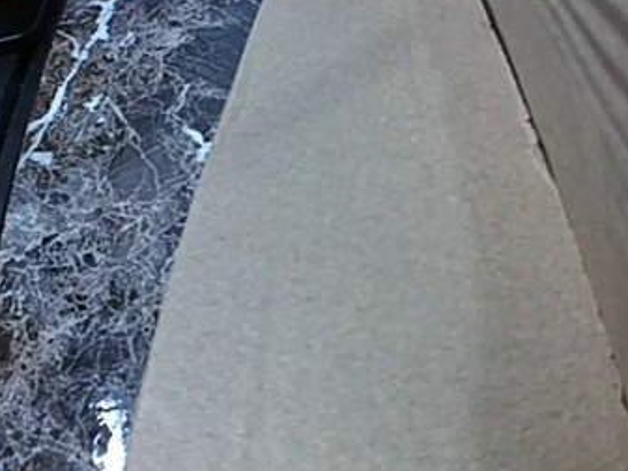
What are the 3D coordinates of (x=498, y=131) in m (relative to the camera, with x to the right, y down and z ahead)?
(0.027, -0.015, 0.091)

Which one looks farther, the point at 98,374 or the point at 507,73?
the point at 98,374

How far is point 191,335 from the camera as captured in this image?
2.60 inches

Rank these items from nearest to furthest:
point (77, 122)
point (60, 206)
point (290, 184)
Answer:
point (290, 184), point (60, 206), point (77, 122)

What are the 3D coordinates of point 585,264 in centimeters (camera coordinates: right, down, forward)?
(3.1, 0.3, 6.9)

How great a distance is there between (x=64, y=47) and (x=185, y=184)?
154 mm

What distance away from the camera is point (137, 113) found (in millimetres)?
279

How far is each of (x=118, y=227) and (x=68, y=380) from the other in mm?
65

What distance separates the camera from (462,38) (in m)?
0.115

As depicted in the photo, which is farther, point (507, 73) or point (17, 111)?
point (17, 111)

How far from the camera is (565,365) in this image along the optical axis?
59mm

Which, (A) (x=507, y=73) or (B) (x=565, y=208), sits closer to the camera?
(B) (x=565, y=208)

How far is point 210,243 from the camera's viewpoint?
77 millimetres

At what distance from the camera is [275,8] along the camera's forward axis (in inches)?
5.25

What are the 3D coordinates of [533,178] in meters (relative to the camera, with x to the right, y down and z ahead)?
(0.029, -0.008, 0.082)

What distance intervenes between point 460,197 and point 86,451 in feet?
0.447

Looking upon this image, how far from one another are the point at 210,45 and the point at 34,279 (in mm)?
161

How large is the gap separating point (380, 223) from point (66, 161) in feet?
0.704

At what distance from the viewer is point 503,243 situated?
0.239 ft

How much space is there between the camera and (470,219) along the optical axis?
76 mm

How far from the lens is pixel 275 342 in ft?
0.211

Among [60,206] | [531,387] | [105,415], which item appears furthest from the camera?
[60,206]
